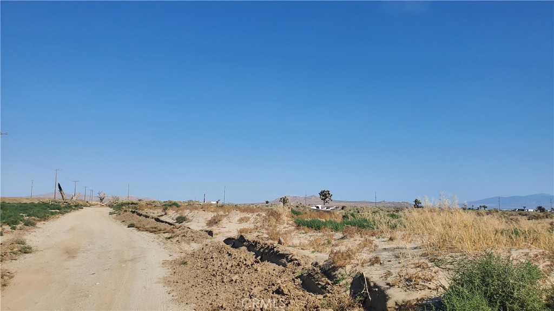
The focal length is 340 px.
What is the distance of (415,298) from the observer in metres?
6.32

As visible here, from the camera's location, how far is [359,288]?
298 inches

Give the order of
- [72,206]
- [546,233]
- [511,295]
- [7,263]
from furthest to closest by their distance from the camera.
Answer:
[72,206], [7,263], [546,233], [511,295]

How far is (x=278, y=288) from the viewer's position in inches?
357

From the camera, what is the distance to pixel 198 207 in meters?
38.2

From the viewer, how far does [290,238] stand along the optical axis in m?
15.4

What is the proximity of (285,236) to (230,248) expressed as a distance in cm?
258

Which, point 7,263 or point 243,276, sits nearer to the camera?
point 243,276

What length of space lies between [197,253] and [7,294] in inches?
284

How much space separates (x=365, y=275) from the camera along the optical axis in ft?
25.4

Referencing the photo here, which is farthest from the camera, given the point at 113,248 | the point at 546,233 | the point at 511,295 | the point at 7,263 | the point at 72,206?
the point at 72,206

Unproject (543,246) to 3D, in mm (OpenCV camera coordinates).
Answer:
(6053, 2073, 7793)

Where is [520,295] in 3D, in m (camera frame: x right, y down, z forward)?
(3.70, 2.13, 5.22)

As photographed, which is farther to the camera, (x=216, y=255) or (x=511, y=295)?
(x=216, y=255)

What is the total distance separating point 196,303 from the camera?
9.38 m

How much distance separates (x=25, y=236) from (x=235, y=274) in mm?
19471

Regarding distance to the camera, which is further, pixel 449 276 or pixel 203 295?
pixel 203 295

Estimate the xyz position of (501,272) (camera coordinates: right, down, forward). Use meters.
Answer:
(3.64, 1.89, 5.57)

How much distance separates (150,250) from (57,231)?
14.0m

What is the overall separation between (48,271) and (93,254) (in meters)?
3.96

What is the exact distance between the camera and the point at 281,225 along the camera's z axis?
69.1ft

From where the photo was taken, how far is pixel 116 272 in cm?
1318

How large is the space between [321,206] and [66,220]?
4533 centimetres
